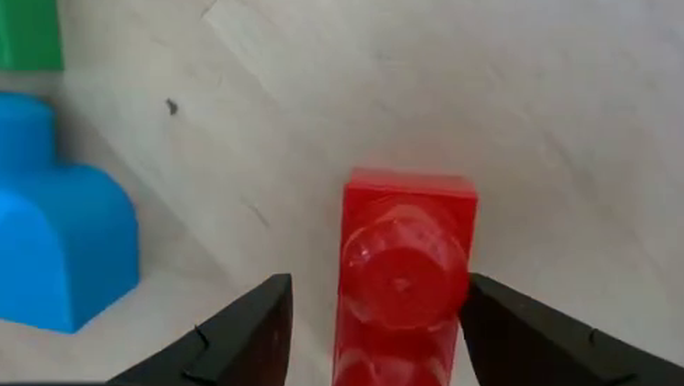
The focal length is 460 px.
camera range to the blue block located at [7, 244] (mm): 106
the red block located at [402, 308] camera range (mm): 85
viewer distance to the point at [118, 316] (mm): 148
